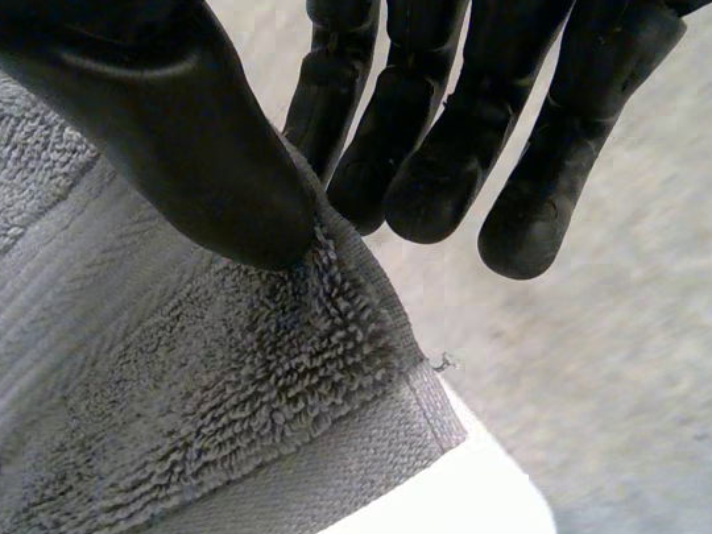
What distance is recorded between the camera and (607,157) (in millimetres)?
573

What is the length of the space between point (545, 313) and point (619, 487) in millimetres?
243

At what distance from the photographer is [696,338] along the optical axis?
572 mm

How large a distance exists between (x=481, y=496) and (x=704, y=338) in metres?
0.309

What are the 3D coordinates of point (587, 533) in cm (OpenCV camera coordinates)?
(30.8, 35.4, 67.6)

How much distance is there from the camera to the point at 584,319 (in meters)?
0.621

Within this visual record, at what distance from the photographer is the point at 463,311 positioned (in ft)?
2.248

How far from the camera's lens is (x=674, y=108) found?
53.6 cm

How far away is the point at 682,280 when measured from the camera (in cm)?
56.7

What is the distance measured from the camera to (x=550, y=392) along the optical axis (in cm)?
65.8

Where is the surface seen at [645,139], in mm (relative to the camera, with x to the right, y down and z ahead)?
(308, -136, 553)

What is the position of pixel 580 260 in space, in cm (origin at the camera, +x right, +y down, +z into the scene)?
(26.3, -0.8, 60.8)

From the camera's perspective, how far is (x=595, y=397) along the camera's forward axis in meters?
0.635

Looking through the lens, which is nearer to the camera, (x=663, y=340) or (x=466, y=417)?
(x=663, y=340)

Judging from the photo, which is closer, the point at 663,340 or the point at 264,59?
the point at 663,340

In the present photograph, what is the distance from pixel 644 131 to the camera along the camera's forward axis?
1.812 feet

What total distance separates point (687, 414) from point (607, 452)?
105 millimetres

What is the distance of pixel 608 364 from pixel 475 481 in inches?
8.42

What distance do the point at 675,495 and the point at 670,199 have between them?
1.177ft

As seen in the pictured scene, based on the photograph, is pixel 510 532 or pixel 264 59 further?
pixel 264 59

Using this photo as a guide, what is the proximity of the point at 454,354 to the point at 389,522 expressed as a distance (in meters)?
0.268
